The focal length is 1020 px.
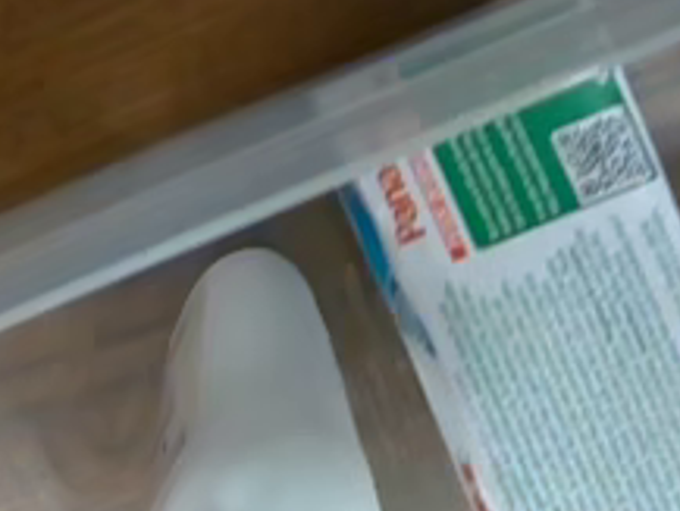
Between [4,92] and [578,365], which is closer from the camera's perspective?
[578,365]

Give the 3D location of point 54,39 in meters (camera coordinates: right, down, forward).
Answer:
(-0.055, -0.041, 0.194)

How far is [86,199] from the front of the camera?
0.20 m

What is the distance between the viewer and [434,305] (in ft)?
0.57

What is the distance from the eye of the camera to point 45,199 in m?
0.20

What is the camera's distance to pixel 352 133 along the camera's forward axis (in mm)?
113

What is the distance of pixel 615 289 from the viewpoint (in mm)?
174

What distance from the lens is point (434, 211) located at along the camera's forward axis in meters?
0.17

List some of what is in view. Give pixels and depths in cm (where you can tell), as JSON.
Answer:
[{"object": "white bottle", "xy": [261, 484]}, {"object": "box", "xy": [622, 424], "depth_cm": 17.2}]

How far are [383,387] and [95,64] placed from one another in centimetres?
9.1

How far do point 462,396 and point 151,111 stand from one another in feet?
0.27

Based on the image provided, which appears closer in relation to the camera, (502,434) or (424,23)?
(502,434)

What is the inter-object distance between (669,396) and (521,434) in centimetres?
2.5

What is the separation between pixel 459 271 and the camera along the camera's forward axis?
6.84 inches

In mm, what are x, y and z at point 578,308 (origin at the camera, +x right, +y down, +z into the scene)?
(39, 9, 174)

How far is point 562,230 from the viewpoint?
0.17 metres

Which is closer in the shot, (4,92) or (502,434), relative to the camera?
(502,434)

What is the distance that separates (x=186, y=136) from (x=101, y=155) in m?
0.02
